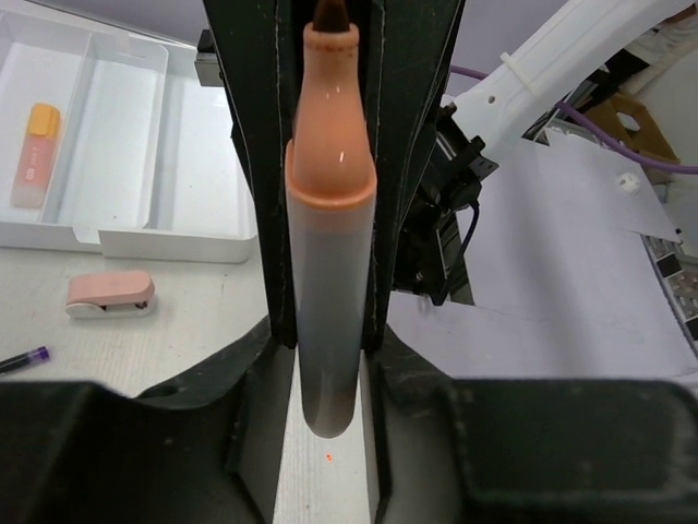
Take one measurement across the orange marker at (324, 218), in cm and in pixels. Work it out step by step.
Real size ≈ 1.4 cm
Endpoints: (289, 220), (373, 216)
Apparent size = √((373 - 289)² + (220 - 216)²) = 84 px
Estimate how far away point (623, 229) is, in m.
0.706
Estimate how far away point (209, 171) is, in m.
0.468
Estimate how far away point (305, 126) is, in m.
0.060
